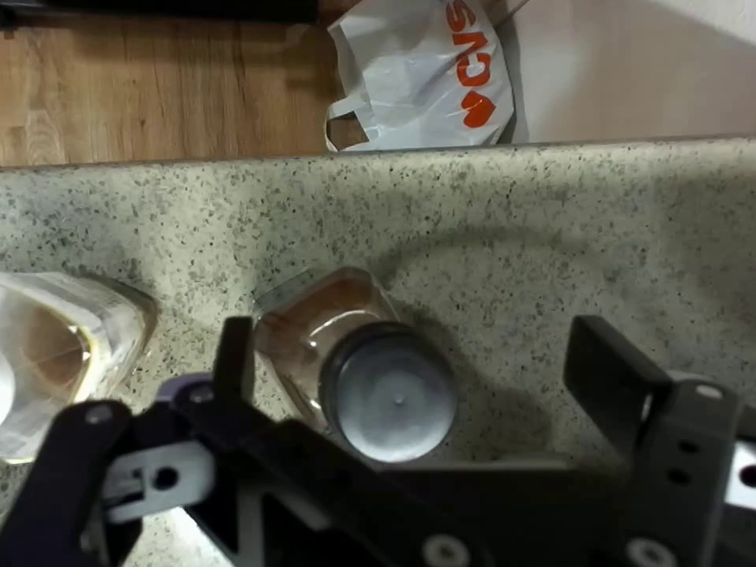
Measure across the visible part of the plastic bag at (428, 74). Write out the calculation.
Real span ≈ 30.5 cm
Endpoints: (340, 74), (507, 74)
Span in pixels = 507 - 340 = 167 px
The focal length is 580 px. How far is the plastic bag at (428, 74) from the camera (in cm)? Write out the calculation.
Depth = focal length * real span / span in pixels = 580 * 30.5 / 167 = 105.9 cm
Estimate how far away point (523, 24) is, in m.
1.034
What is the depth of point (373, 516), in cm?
7.6
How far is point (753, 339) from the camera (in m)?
0.424
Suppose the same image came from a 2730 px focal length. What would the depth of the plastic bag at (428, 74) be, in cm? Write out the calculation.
Depth = focal length * real span / span in pixels = 2730 * 30.5 / 167 = 498.6 cm
